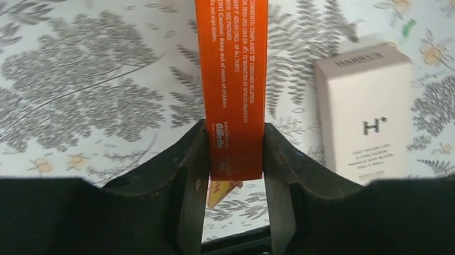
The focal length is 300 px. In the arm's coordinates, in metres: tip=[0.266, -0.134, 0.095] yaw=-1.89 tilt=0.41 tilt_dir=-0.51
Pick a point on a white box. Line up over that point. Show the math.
White box: at (362, 85)
Going straight down, the gripper lands at: (235, 128)
Error right in the image ≈ 0.085 m
Error up in the image ≈ 0.000 m
Image right, in the arm's axes = (cos(yaw), sin(yaw)) = (cos(-1.89), sin(-1.89)) = (-0.314, -0.949)
Image up, in the arm's axes = (-sin(yaw), cos(yaw)) = (0.949, -0.314)
Move = error right · image right + error up · image up = 0.085 · (-0.314, -0.949) + 0.000 · (0.949, -0.314) = (-0.027, -0.081) m
Target = tip + move = (0.266, -0.134) + (-0.027, -0.081) = (0.239, -0.215) m
Distance to move = √((-0.027)² + (-0.081)²) = 0.085 m
Lined up to begin with (within 0.02 m)? 0.085 ≥ 0.02, so no
